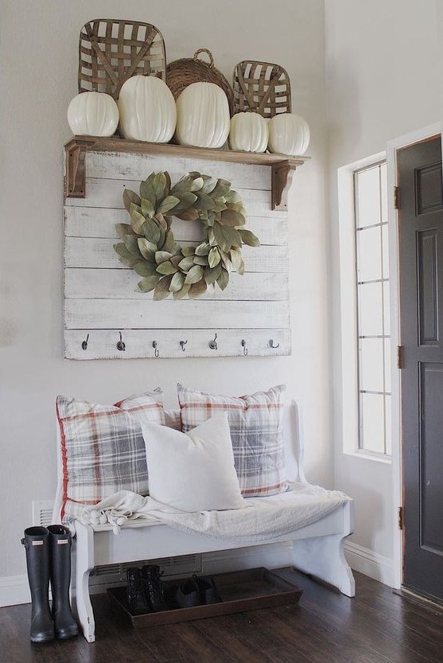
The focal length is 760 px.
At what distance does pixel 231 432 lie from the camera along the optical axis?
3566 mm

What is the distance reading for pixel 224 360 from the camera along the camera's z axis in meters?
3.95

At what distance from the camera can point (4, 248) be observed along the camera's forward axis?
3.54 meters

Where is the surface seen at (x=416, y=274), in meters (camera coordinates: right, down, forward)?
(0.90, -0.26, 3.51)

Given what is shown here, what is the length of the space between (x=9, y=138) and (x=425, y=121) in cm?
192

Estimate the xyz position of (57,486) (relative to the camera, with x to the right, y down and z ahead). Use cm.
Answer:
(-76, 72, 351)

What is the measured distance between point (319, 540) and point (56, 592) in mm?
1300

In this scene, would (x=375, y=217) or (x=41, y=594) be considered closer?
(x=41, y=594)

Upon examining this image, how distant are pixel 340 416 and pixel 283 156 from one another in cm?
141

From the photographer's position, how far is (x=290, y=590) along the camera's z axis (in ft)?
11.4

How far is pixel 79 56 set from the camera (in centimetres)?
363

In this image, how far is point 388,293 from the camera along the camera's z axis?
389 cm

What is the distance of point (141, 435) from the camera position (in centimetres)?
344

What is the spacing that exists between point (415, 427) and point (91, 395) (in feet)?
5.07

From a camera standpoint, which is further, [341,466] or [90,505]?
[341,466]

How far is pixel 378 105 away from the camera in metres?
3.77

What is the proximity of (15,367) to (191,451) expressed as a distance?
940 mm

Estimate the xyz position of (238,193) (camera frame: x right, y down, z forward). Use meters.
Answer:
(0.09, -0.71, 3.95)

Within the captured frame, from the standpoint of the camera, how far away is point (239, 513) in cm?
326

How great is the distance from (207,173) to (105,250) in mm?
680
